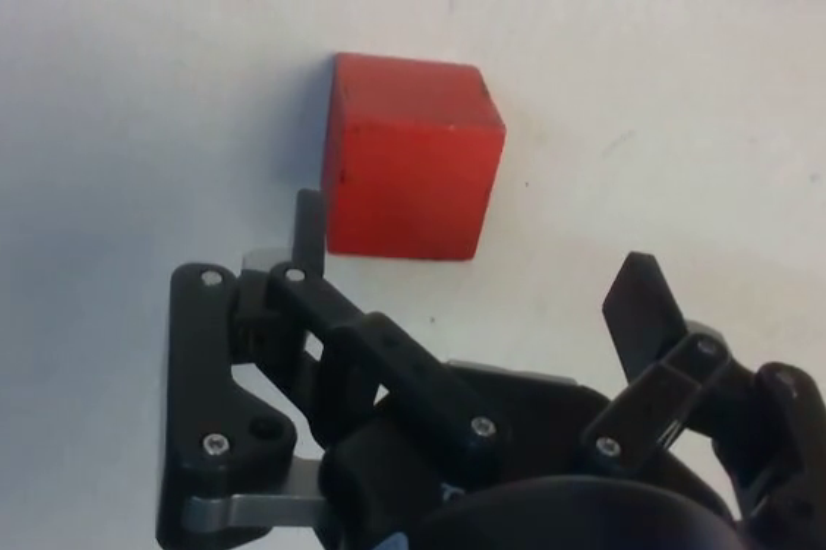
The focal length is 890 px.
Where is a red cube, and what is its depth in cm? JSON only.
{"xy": [409, 155], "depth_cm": 27.1}
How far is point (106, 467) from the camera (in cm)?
41.6
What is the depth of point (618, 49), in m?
0.31
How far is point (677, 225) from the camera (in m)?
0.36
